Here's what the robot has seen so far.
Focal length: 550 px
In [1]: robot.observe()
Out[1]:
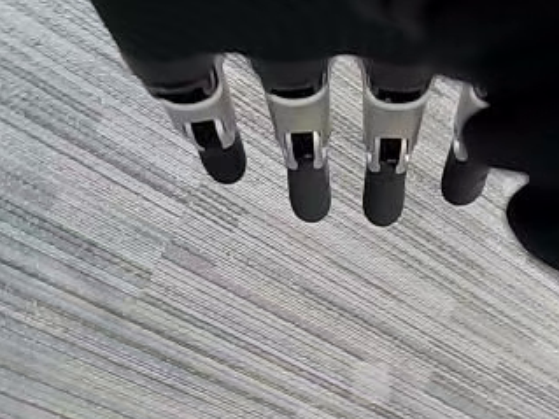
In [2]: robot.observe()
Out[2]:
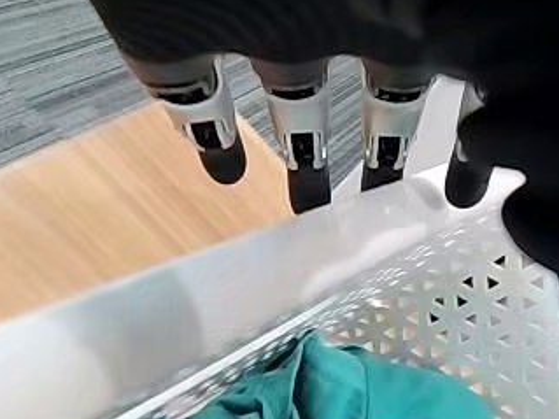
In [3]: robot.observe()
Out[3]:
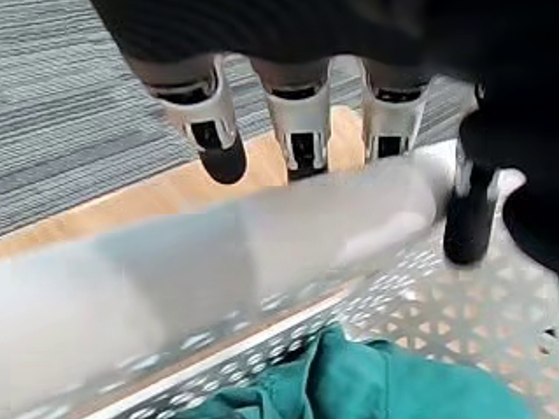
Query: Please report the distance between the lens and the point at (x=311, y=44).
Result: 8.2 cm
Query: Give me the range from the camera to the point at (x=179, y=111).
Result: 12.9 cm
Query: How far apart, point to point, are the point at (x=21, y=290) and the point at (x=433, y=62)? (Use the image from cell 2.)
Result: 20.4 cm
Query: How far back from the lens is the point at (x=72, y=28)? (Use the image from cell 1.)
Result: 58.7 cm
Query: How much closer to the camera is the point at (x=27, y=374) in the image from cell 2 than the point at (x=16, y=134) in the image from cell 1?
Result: 44.5 cm
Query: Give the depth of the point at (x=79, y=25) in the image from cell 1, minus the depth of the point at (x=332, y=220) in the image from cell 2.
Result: 44.3 cm
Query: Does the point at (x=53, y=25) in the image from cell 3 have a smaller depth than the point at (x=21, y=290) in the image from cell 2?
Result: Nope
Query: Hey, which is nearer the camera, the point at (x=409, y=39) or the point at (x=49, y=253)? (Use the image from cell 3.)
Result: The point at (x=409, y=39)
